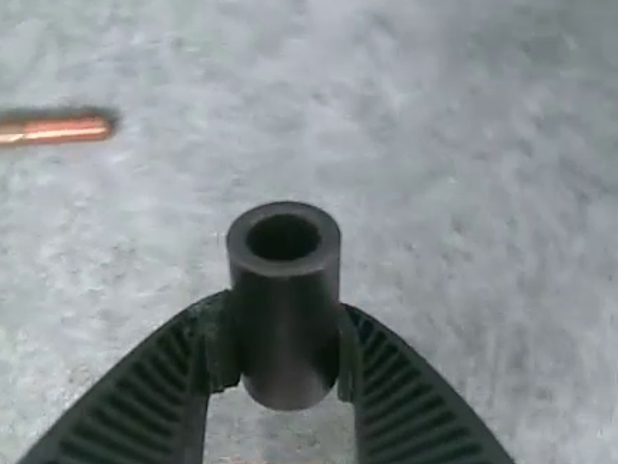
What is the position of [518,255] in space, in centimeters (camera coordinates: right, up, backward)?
(8.2, -0.9, -24.7)

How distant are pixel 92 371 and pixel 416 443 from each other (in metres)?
0.201

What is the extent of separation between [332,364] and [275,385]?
0.012m

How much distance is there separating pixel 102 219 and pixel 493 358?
0.539ft

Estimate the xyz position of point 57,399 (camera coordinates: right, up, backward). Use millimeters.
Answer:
(-103, -69, -266)

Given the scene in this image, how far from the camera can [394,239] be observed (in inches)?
9.66

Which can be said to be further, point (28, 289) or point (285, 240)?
point (28, 289)

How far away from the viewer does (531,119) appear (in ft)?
0.760

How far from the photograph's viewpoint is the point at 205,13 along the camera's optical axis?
0.223 metres

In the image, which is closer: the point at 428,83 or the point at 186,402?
the point at 186,402

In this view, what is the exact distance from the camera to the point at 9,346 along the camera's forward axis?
0.853 feet

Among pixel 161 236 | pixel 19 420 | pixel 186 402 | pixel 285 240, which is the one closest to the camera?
pixel 186 402

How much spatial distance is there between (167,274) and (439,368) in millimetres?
116

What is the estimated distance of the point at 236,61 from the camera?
0.746 feet

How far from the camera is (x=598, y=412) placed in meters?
0.265

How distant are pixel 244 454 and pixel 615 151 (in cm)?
19.2

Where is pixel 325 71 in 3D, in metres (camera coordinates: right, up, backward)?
(0.006, 0.058, -0.228)

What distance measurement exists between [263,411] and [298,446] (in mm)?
22

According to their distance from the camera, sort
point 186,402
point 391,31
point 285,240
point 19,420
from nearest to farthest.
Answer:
1. point 186,402
2. point 285,240
3. point 391,31
4. point 19,420

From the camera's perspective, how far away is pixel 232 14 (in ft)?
0.731

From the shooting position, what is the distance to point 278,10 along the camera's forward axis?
222mm

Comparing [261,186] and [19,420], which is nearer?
[261,186]

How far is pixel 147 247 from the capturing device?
9.75 inches
